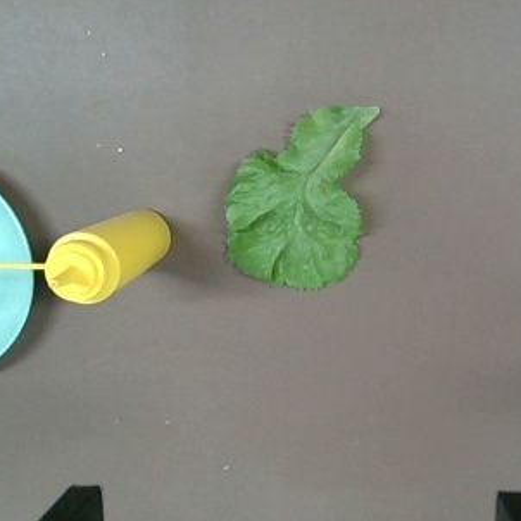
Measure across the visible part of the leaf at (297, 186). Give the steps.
Real size ≈ 14.4 cm
Opposite edges: (284, 284), (308, 114)
Size in the image = √((308 - 284)² + (284 - 114)²) = 172 px
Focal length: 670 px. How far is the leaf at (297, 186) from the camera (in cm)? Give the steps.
Depth = focal length × real size / size in the image = 670 × 14.4 / 172 = 56.1 cm
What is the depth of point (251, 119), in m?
0.548
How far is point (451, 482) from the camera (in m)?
0.607
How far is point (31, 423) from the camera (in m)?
0.601
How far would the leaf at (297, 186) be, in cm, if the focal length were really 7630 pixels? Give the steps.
Depth = focal length × real size / size in the image = 7630 × 14.4 / 172 = 638.8 cm
